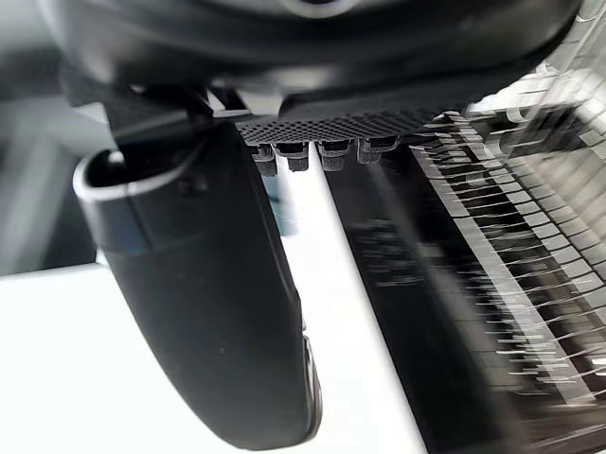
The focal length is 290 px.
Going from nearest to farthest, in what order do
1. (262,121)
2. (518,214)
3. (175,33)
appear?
(175,33)
(262,121)
(518,214)

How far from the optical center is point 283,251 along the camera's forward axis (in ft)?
0.227

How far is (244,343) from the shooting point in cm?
6.3

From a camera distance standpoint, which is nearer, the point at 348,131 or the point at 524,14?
the point at 524,14

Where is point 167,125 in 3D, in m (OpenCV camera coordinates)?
(-0.024, -0.018, 0.049)

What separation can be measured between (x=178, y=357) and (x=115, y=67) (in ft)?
0.183

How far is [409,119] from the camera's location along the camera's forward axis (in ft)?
0.218

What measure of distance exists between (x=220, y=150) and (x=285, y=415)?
0.072 meters

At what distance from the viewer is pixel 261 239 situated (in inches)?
2.38

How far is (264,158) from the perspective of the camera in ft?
0.393

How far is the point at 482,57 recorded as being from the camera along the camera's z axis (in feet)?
0.150

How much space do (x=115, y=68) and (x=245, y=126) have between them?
0.026 m

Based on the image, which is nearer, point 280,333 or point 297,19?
point 297,19

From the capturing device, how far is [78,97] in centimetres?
5.1

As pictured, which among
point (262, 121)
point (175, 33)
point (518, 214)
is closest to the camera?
point (175, 33)

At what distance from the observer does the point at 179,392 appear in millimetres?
70

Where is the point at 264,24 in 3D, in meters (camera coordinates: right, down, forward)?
(-0.006, -0.030, 0.041)

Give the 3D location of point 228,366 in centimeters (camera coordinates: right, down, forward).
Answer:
(-1.8, 3.1, 6.5)

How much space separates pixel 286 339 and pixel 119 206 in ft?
0.151

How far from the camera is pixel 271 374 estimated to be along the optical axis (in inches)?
2.77

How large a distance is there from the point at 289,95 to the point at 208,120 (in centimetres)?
1.5

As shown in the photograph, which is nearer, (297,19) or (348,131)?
(297,19)

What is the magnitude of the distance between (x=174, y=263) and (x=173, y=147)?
21mm
